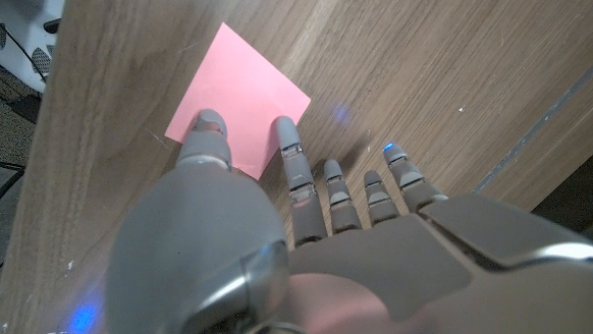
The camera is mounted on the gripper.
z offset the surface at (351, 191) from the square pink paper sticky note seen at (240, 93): 8.9 centimetres
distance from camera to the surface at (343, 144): 21.5 centimetres
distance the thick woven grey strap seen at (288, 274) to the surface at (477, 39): not in this picture
